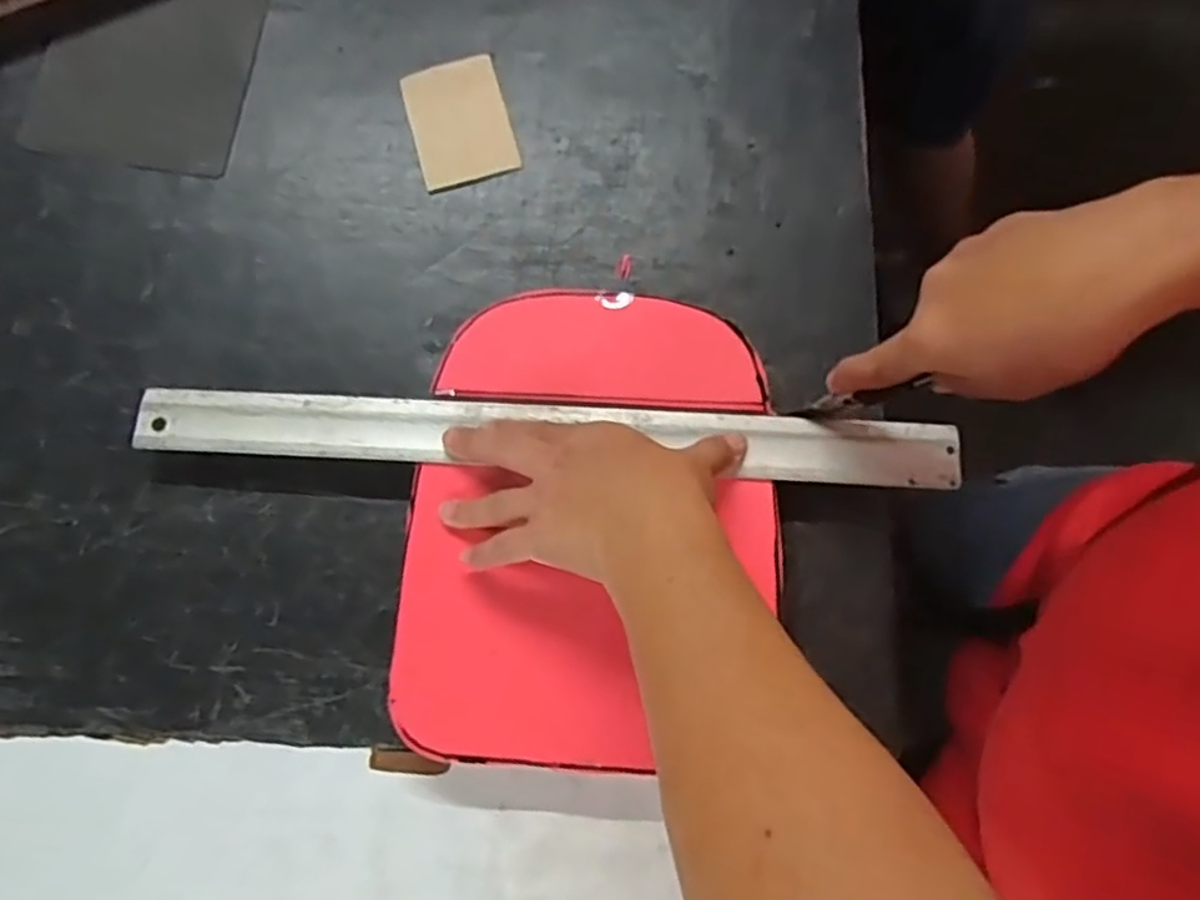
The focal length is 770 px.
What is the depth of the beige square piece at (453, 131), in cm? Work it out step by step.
Endpoints: (444, 63), (475, 181)
Real span ≈ 8.7 cm
Apparent span = √((475 − 444)² + (181 − 63)²) = 122 px
Depth = focal length × real span / apparent span = 770 × 8.7 / 122 = 54.9 cm
